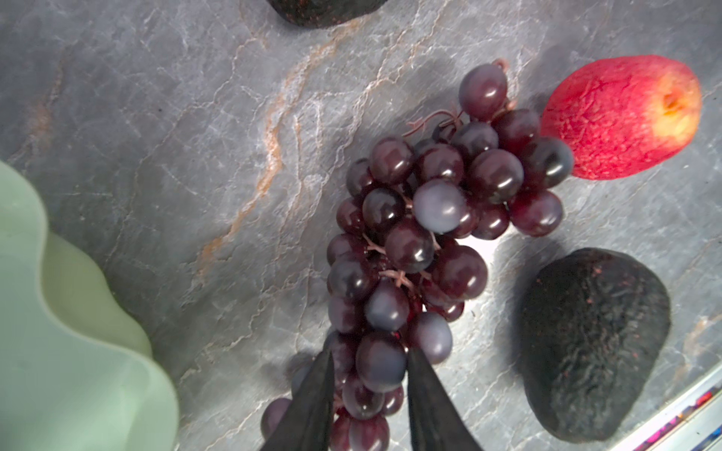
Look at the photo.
<question>Distance of the point at (x=128, y=42) from the lens?</question>
<answer>around 126 millimeters</answer>
<question>Depth check: is the point at (x=550, y=118) in front of the point at (x=442, y=380) from the camera's point of view? Answer yes or no.</question>
<answer>yes</answer>
<question>Give me the range from the camera to the point at (x=280, y=149).</question>
<answer>around 135 millimeters</answer>
<question>What is the depth value of the point at (x=249, y=132)?</question>
<answer>around 134 millimeters</answer>
<question>Tell me how far into the scene the point at (x=233, y=164) sits, measured from the camera.</question>
<answer>around 134 millimeters</answer>
<question>what is distance of the point at (x=398, y=33) to the camera</question>
<answer>around 135 millimeters</answer>
<question>distance from the point at (x=249, y=132) to the point at (x=442, y=380)?</question>
<answer>around 174 millimeters</answer>
<question>Please give distance of the point at (x=280, y=149) from the point at (x=233, y=164).</question>
<answer>around 26 millimeters</answer>
